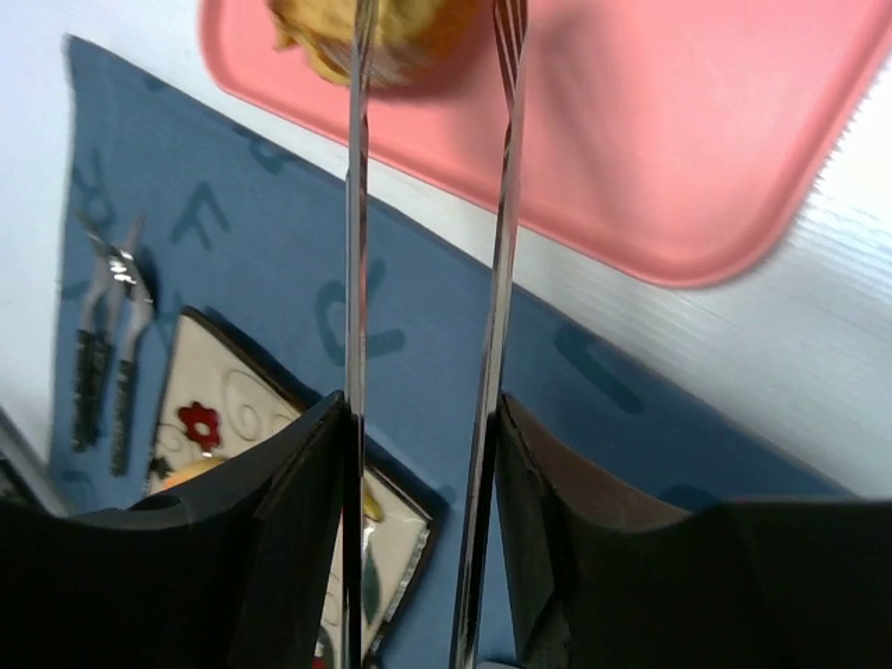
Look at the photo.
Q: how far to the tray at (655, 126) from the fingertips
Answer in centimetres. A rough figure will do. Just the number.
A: 13
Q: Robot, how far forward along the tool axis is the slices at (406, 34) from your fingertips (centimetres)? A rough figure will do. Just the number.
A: 12
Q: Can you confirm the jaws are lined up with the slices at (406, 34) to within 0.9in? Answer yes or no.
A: no
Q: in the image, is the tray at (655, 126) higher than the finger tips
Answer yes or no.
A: yes
